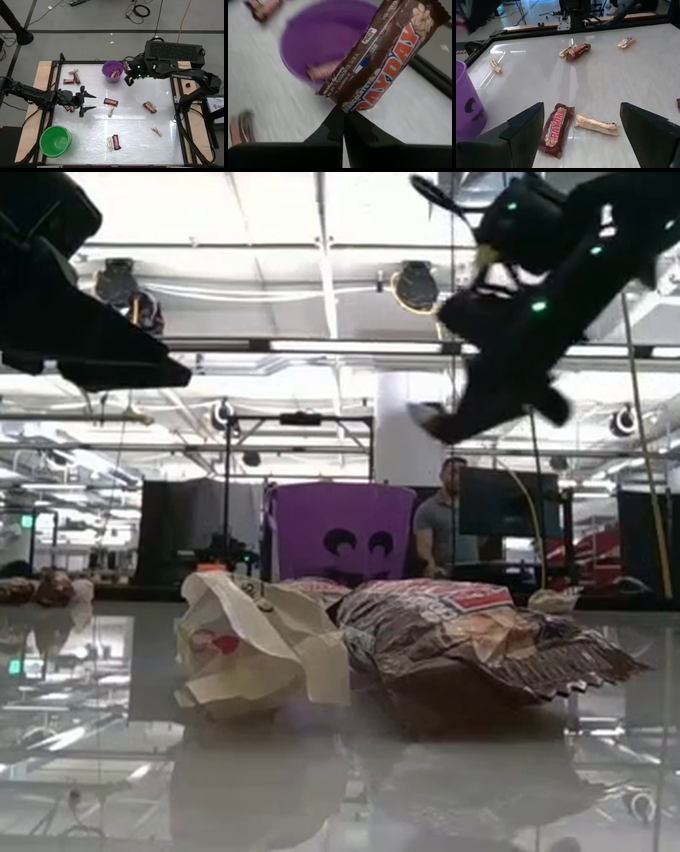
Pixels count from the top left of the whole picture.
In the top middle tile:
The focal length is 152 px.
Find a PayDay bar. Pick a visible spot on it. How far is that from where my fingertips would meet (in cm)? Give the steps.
Where the fingertips would meet: at (345, 110), depth ≈ 10.9 cm
PayDay bar: at (385, 55), depth ≈ 7.6 cm
Ahead = object depth − fingertip depth = 7.6 − 10.9 = -3.3 cm
Right of the fingertips ≈ 1.7 cm
Down from the fingertips ≈ -3.3 cm
Straight-line distance = √(ahead² + right² + down²) = √((-3.3)² + 1.7² + (-3.3)²) = 5.0 cm
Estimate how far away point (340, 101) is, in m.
0.087
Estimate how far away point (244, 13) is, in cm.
41.6
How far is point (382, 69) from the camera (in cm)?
7.8
